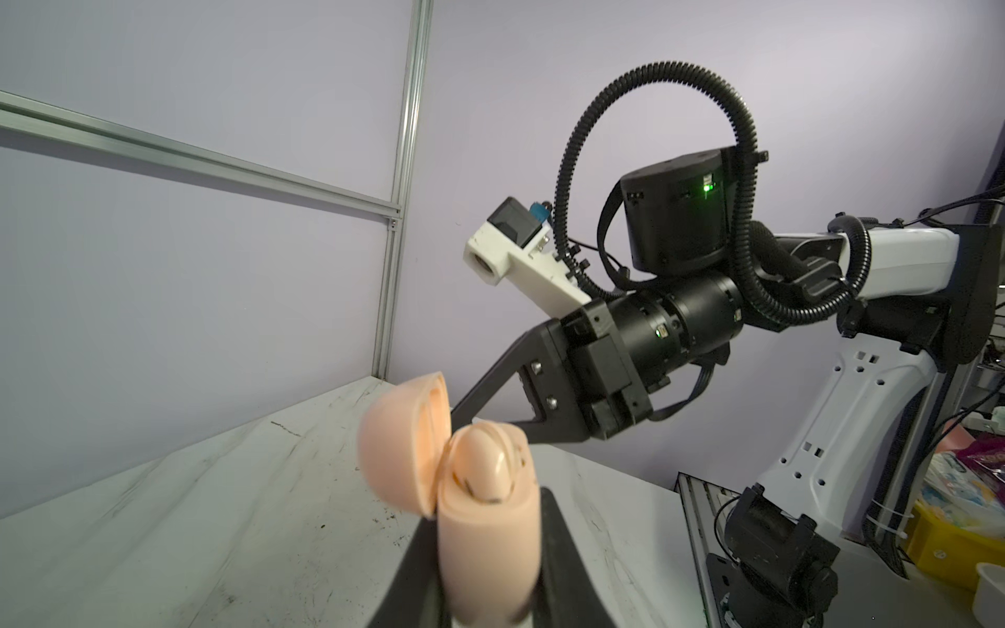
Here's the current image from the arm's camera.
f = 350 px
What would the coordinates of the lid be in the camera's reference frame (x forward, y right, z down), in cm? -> (7.2, -1.9, 2.4)
